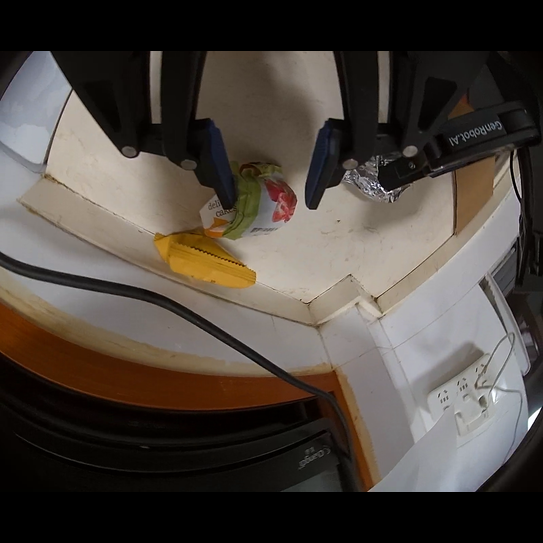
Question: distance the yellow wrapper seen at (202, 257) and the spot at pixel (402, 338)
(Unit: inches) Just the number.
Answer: 15.5

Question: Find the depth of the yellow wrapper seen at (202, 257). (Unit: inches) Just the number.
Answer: 5.2

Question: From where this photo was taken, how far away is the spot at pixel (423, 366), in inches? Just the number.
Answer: 10.7

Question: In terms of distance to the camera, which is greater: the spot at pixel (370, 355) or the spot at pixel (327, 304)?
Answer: spot at pixel (327, 304)

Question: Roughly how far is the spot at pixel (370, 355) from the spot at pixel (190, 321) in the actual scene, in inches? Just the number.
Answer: 9.5

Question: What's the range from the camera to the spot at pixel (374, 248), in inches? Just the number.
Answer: 10.4

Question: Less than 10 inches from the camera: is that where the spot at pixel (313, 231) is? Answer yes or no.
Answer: Yes

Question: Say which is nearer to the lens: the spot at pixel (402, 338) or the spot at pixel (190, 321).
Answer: spot at pixel (190, 321)

